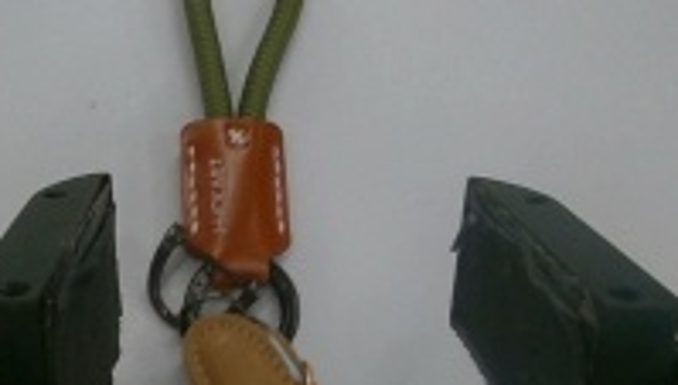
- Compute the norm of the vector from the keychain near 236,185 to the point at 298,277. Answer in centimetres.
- around 2.9 cm
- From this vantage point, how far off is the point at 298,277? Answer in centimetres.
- around 18.4 cm
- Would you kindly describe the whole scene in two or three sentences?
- Two dark gripper jaws reach in from the lower left and lower right over a plain, pale grey surface. Between them, left of centre, is a keychain with a looped olive-green cord, an orange-brown leather piece with white stitching, and dark metal rings. A tan leather piece is partly visible below the rings at the bottom edge.
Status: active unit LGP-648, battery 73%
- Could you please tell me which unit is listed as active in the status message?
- LGP-648
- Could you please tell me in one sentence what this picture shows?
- A keychain with a green cord, an orange-brown leather piece and dark metal rings lies on a pale surface between two dark gripper jaws.
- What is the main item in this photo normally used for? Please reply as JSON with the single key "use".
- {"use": "holding keys together and making them easy to carry"}
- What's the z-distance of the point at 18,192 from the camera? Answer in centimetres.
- around 16.8 cm
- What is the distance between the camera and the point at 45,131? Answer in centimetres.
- around 17.4 cm
